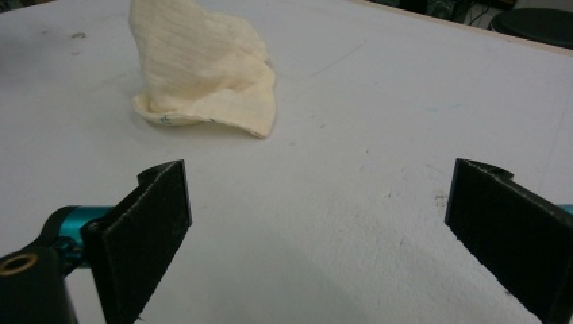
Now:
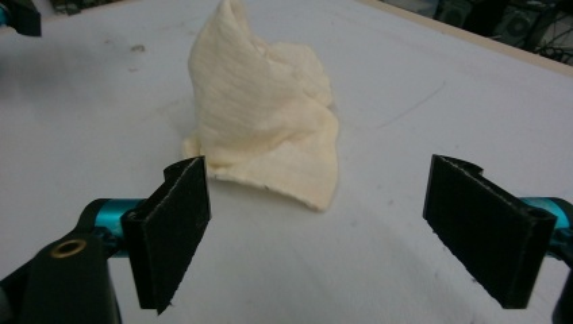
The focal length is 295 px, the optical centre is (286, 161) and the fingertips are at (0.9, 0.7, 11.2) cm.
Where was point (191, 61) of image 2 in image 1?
[131, 16]
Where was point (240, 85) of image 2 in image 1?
[178, 31]
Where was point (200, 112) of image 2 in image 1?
[145, 61]
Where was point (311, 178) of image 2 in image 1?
[252, 113]
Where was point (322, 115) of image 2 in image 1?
[259, 68]
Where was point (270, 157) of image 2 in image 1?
[214, 96]
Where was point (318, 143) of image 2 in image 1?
[258, 90]
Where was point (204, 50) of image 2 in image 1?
[142, 4]
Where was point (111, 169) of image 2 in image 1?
[63, 132]
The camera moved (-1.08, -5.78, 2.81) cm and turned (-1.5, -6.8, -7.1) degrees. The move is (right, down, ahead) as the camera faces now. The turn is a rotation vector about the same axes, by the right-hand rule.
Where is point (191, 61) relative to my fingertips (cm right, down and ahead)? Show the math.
Match in image 1: (131, 16)
Lens distortion: small
With the camera's turn undone = (131, 16) rotated by (1.5, 6.8, 7.1) degrees = (190, -2)
Disparity in y = -2 − 61 = -63 px
Pixels from centre = -2 − 161 = -163 px
Depth = (focal length × move down − pixels from centre × move ahead) / disparity = (295 × (-5.78) − (-163) × 2.81) / (-63) = (-1705.1 − (-458.03)) / (-63) = -1247.07 / (-63) = 19.8 cm
Right of the camera = (x − centre x) × depth / focal length = (191 − 286) × 19.8 / 295 = -6.4 cm
Down from the camera = (y − centre y) × depth / focal length = (61 − 161) × 19.8 / 295 = -6.7 cm
From the fingertips = (right, down, depth) − fingertips = (-6.4, -6.7, 19.8) − (0.9, 0.7, 11.2) = (-7.3, -7.4, 8.6) cm
Would the fingertips close on that exact spot? no
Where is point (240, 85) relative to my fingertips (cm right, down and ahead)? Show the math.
Match in image 1: (178, 31)
Lens distortion: small
With the camera's turn undone = (178, 31) rotated by (1.5, 6.8, 7.1) degrees = (232, 16)
Disparity in y = 16 − 85 = -69 px
Pixels from centre = 16 − 161 = -145 px
Depth = (focal length × move down − pixels from centre × move ahead) / disparity = (295 × (-5.78) − (-145) × 2.81) / (-69) = (-1705.1 − (-407.45)) / (-69) = -1297.65 / (-69) = 18.8 cm
Right of the camera = (x − centre x) × depth / focal length = (240 − 286) × 18.8 / 295 = -2.9 cm
Down from the camera = (y − centre y) × depth / focal length = (85 − 161) × 18.8 / 295 = -4.8 cm
From the fingertips = (right, down, depth) − fingertips = (-2.9, -4.8, 18.8) − (0.9, 0.7, 11.2) = (-3.8, -5.5, 7.6) cm
Would the fingertips close on that exact spot? no
